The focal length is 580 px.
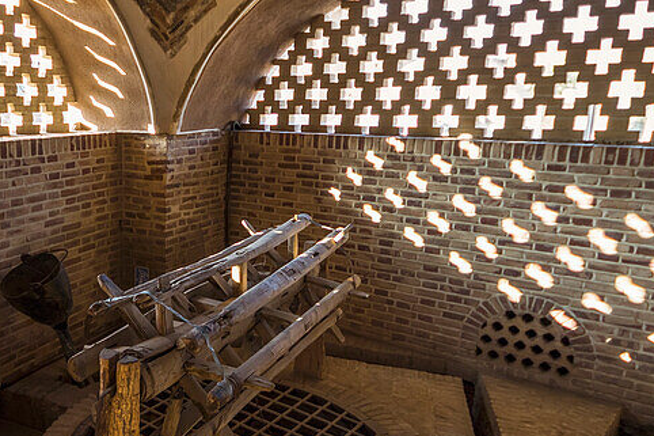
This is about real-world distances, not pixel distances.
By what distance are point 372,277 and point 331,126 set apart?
5.43 ft

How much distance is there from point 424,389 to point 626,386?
1.68 meters

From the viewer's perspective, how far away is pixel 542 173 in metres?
5.71

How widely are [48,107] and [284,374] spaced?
355 centimetres

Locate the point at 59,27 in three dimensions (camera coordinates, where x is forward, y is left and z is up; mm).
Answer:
(5284, 2634, 1873)

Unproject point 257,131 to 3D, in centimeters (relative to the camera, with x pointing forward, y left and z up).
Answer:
(675, 86, 100)

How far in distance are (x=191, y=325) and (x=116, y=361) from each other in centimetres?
54

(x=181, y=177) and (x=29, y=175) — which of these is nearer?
(x=29, y=175)

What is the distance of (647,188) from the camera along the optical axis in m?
5.45

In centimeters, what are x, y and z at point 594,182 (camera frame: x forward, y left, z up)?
(559, -213, 30)

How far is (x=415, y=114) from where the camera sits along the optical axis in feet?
20.2

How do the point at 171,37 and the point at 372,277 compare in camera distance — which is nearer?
the point at 171,37

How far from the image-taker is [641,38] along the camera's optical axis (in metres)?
5.43

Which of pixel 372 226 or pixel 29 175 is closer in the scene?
pixel 29 175

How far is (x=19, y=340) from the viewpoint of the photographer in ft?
15.9

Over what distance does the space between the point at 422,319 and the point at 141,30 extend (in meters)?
3.94

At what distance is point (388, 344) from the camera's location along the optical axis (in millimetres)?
6509

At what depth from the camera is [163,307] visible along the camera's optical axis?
2.83 metres

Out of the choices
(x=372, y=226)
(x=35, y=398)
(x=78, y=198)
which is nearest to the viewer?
(x=35, y=398)

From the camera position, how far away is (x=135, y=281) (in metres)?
6.45

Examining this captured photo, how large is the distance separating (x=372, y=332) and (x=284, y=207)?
1652 mm

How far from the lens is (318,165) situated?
6.46 m

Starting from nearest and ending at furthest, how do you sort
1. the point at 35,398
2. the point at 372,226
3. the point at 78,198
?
1. the point at 35,398
2. the point at 78,198
3. the point at 372,226
